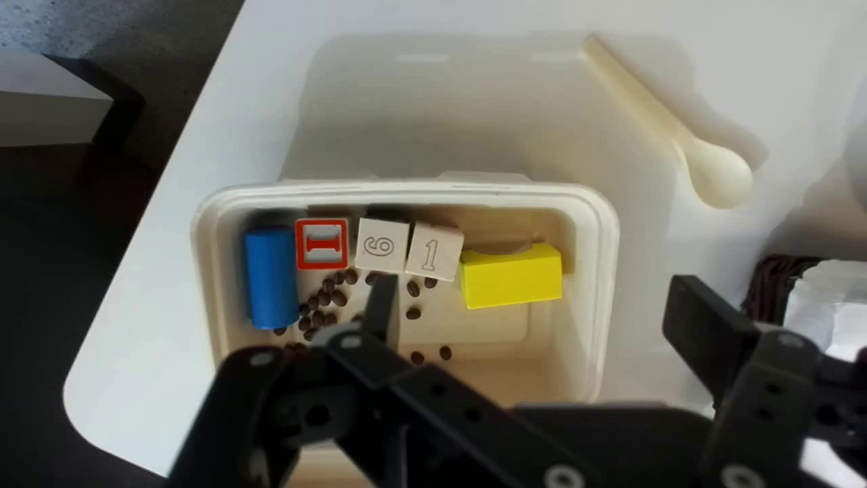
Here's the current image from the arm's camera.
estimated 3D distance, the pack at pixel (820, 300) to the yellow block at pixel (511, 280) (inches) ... 6
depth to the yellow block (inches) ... 12
